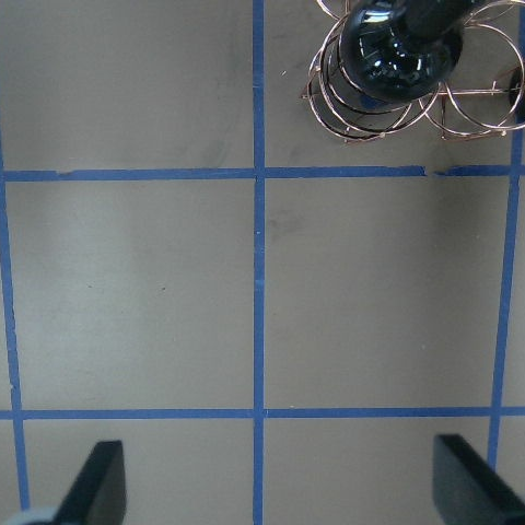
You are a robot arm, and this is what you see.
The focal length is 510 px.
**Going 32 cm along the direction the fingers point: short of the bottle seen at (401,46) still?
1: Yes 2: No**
2

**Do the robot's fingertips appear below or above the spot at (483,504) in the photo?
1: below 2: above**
2

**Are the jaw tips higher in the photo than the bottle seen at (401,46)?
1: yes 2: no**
2

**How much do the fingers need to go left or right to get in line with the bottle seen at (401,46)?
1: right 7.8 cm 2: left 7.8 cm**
1

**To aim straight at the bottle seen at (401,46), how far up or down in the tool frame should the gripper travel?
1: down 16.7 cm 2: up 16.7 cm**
2

